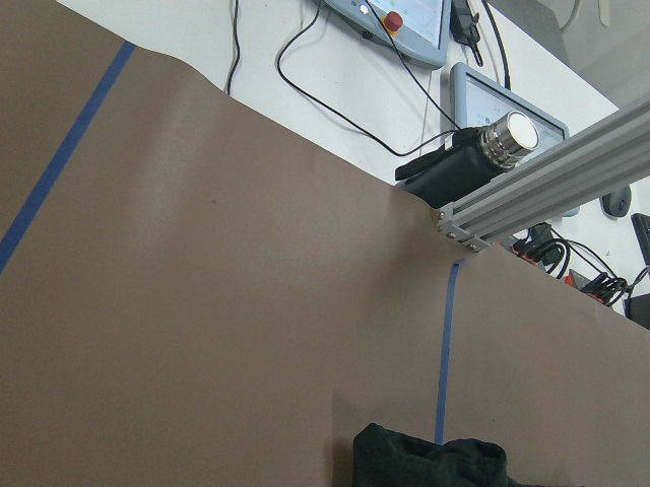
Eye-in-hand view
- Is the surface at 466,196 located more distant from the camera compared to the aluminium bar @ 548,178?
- Yes
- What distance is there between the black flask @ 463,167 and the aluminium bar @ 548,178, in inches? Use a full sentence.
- In the real scene, the black flask @ 463,167 and the aluminium bar @ 548,178 are separated by 4.1 inches, point to point.
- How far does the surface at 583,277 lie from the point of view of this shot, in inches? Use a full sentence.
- From the lens, the surface at 583,277 is about 32.9 inches away.
